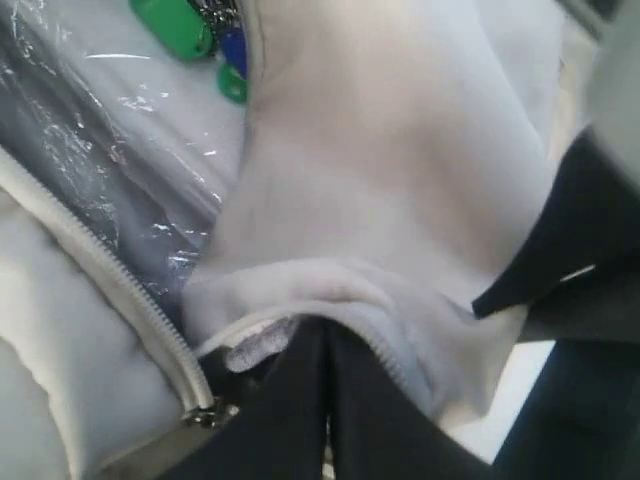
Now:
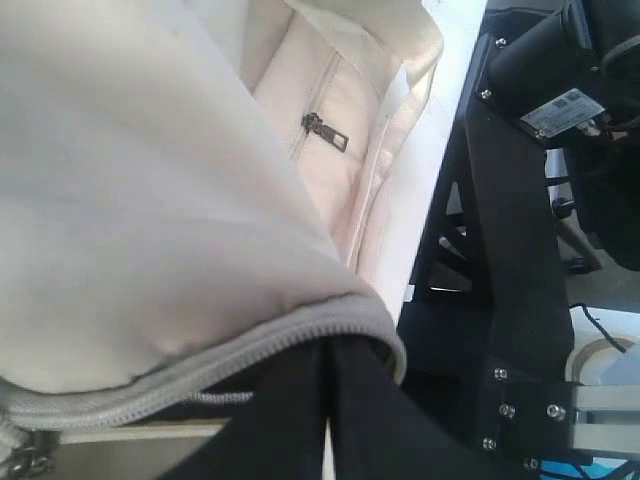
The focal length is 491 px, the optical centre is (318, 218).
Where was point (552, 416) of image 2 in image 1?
out of view
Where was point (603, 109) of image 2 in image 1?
out of view
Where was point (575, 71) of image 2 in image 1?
out of view
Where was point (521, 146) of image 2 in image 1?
out of view
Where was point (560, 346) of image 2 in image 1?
out of view
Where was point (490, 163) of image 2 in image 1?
out of view
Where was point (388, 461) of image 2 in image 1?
on the gripper
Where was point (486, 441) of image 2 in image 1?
out of view
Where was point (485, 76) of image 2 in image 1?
out of view
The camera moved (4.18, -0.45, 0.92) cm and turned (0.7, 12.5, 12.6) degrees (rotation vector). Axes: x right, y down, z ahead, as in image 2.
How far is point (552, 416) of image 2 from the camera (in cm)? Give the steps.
Match in image 1: out of view, so can't triangulate
Estimated depth ≈ 32.8 cm
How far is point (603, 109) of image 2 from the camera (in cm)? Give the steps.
Match in image 1: out of view, so can't triangulate
Estimated depth ≈ 44.7 cm
